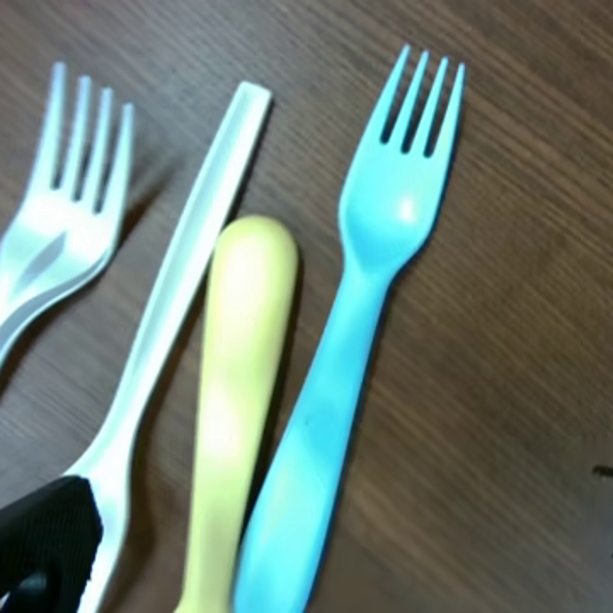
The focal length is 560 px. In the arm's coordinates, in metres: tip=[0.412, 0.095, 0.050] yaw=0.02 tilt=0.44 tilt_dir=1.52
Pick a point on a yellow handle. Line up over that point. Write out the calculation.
Yellow handle: at (235, 392)
Going straight down, the gripper lands at: (353, 432)
Offset right in the picture ~ -0.032 m
Offset up in the picture ~ 0.010 m
Picture right, in the arm's axes = (cos(yaw), sin(yaw)) = (cos(0.02), sin(0.02)) = (1.000, 0.020)
Picture up, in the arm's axes = (-sin(yaw), cos(yaw)) = (-0.020, 1.000)
Move = offset right * picture right + offset up * picture up = -0.032 * (1.000, 0.020) + 0.010 * (-0.020, 1.000) = (-0.032, 0.009) m
Target = tip + move = (0.412, 0.095) + (-0.032, 0.009) = (0.380, 0.104) m
Distance to move = sqrt((-0.032)**2 + 0.009**2) = 0.033 m
Lined up to begin with (within 0.02 m)? 0.033 >= 0.02, so no
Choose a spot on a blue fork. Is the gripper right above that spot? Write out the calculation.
Blue fork: at (348, 324)
Going straight down, the gripper lands at: (353, 432)
Offset right in the picture ~ -0.002 m
Offset up in the picture ~ 0.028 m
Picture right, in the arm's axes = (cos(yaw), sin(yaw)) = (cos(0.02), sin(0.02)) = (1.000, 0.020)
Picture up, in the arm's axes = (-sin(yaw), cos(yaw)) = (-0.020, 1.000)
Move = offset right * picture right + offset up * picture up = -0.002 * (1.000, 0.020) + 0.028 * (-0.020, 1.000) = (-0.003, 0.028) m
Target = tip + move = (0.412, 0.095) + (-0.003, 0.028) = (0.409, 0.123) m
Distance to move = sqrt((-0.003)**2 + 0.028**2) = 0.028 m
Lined up (within 0.02 m)? 0.028 >= 0.02, so no
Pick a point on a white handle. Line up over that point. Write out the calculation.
White handle: at (186, 292)
Going straight down, the gripper lands at: (353, 432)
Offset right in the picture ~ -0.045 m
Offset up in the picture ~ 0.036 m
Picture right, in the arm's axes = (cos(yaw), sin(yaw)) = (cos(0.02), sin(0.02)) = (1.000, 0.020)
Picture up, in the arm's axes = (-sin(yaw), cos(yaw)) = (-0.020, 1.000)
Move = offset right * picture right + offset up * picture up = -0.045 * (1.000, 0.020) + 0.036 * (-0.020, 1.000) = (-0.046, 0.035) m
Target = tip + move = (0.412, 0.095) + (-0.046, 0.035) = (0.366, 0.130) m
Distance to move = sqrt((-0.046)**2 + 0.035**2) = 0.058 m
Lined up to begin with (within 0.02 m)? 0.058 >= 0.02, so no
